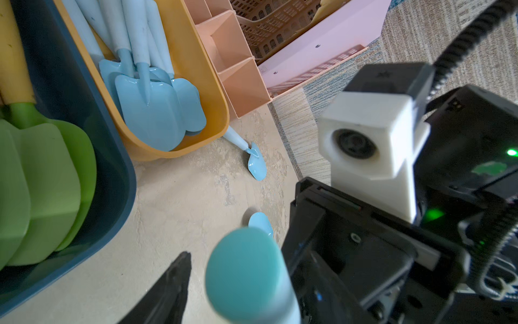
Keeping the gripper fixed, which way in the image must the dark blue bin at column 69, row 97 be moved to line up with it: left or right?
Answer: right
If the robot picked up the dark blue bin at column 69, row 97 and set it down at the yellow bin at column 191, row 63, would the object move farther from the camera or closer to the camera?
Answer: farther
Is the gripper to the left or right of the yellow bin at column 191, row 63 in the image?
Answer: right
